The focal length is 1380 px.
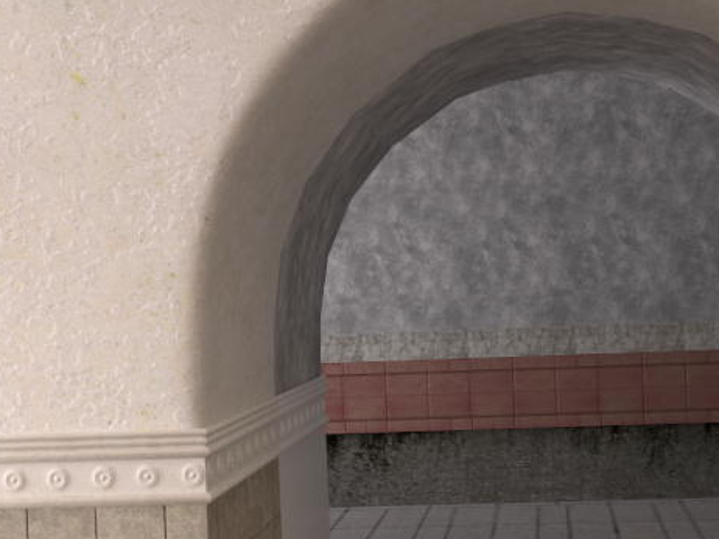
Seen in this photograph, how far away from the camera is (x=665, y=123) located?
12.0m

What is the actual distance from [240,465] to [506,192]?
297 inches

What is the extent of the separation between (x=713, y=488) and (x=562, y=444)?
1456 millimetres

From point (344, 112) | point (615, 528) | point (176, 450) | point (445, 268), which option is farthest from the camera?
point (445, 268)

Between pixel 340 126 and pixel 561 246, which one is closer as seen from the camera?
pixel 340 126

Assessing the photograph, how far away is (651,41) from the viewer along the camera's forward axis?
20.9 feet

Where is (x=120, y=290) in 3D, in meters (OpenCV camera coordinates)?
(-0.83, 0.07, 4.84)

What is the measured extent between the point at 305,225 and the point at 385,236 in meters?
6.36

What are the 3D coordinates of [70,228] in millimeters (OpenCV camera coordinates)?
(-991, -140, 4811)

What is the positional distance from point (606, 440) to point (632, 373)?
0.69 metres

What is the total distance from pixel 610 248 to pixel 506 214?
101 centimetres

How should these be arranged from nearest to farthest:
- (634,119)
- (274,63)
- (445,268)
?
1. (274,63)
2. (634,119)
3. (445,268)

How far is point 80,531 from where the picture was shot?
16.1 ft

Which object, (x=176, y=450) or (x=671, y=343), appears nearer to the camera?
(x=176, y=450)

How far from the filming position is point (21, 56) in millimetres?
4615

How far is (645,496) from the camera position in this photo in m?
12.8

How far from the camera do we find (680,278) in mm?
12570

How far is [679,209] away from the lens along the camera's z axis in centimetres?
1241

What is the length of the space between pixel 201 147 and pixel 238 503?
1.47 meters

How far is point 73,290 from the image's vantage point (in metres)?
4.86

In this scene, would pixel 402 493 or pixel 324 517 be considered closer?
pixel 324 517

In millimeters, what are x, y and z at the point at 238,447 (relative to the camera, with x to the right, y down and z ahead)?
(-464, 689, 5346)

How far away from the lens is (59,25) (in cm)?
455
